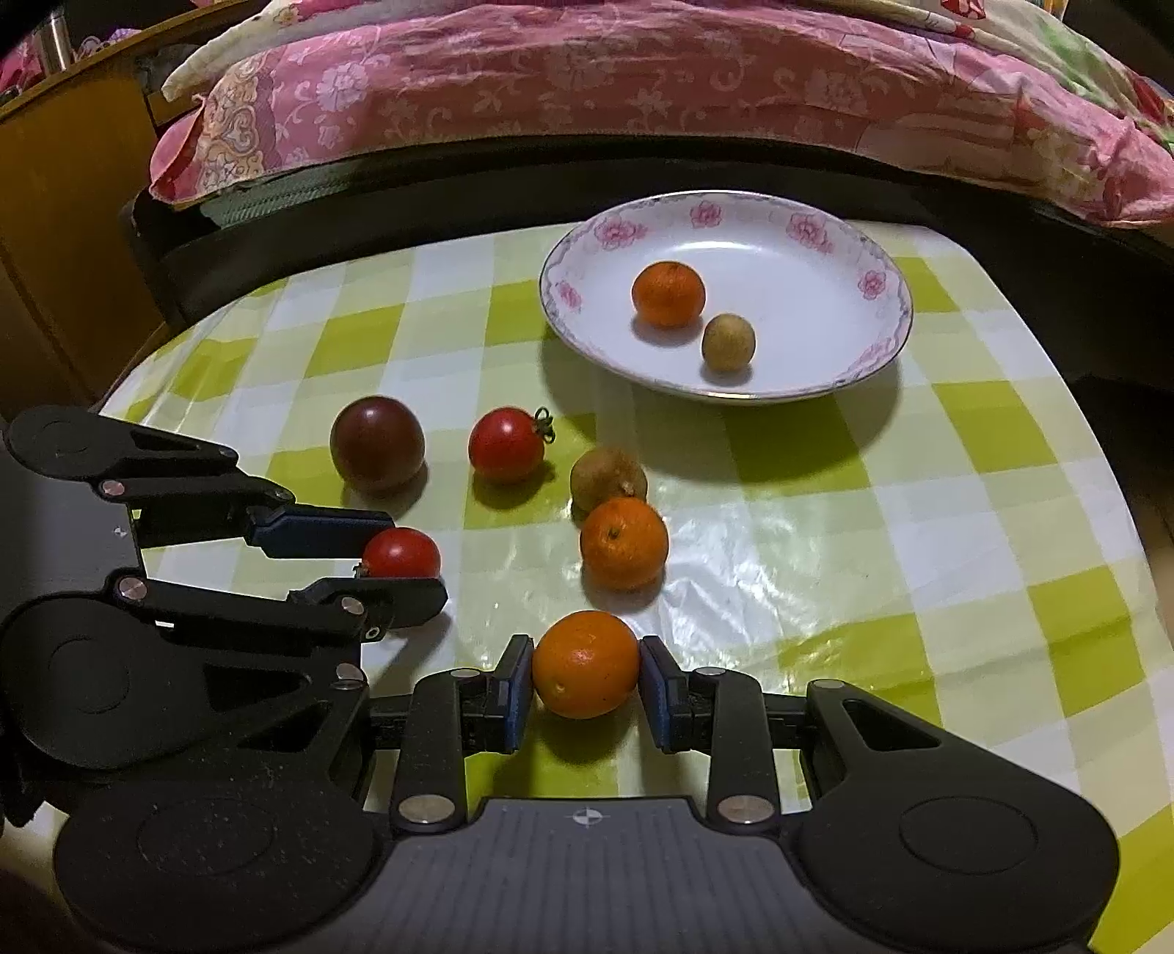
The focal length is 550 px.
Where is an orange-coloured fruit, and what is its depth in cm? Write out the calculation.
Location: (585, 667)
Edge pixels: (585, 610), (585, 718)
Span in the image = 718 − 610 = 108 px
Actual span ≈ 2.8 cm
Distance = focal length × actual span ÷ span in the image = 550 × 2.8 ÷ 108 = 14.3 cm
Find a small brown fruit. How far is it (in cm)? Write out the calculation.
Location: (605, 472)
Edge pixels: (570, 485), (641, 468)
Span in the image = √((641 − 570)² + (485 − 468)²) = 73 px
Actual span ≈ 2.7 cm
Distance = focal length × actual span ÷ span in the image = 550 × 2.7 ÷ 73 = 20.3 cm
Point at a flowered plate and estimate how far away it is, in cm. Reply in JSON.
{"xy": [825, 303], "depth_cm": 25.5}
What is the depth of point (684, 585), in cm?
19.3
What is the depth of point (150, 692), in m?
0.07
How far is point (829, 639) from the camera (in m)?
0.17
